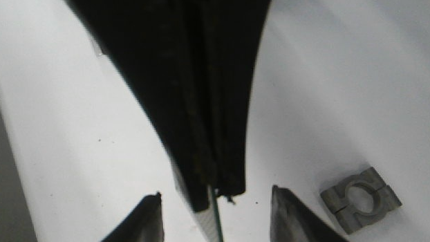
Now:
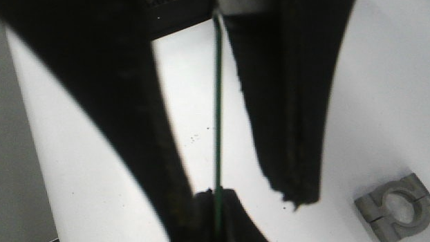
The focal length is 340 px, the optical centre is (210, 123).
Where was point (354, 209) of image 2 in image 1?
[321, 202]
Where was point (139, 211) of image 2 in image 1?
[118, 211]
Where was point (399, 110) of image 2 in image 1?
[359, 111]
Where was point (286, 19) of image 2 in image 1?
moved
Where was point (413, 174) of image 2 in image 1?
[372, 168]
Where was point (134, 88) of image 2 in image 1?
moved
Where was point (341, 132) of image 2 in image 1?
[308, 131]
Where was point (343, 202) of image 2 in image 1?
[310, 195]
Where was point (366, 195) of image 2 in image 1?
[330, 188]
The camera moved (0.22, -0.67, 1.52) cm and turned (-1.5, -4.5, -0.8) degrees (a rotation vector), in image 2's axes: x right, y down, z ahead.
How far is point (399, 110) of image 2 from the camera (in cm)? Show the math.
Same point in image 1: (359, 111)
Lens distortion: small
Without the rotation = (359, 111) rotated by (1.5, 4.5, 0.8) degrees = (392, 104)
Parallax in x = 392 - 399 = -7 px, too small to triangulate
Depth by eye ≈ 30.3 cm
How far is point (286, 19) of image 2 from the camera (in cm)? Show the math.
Same point in image 1: it moved, so can't triangulate
Depth by eye ≈ 6.3 cm
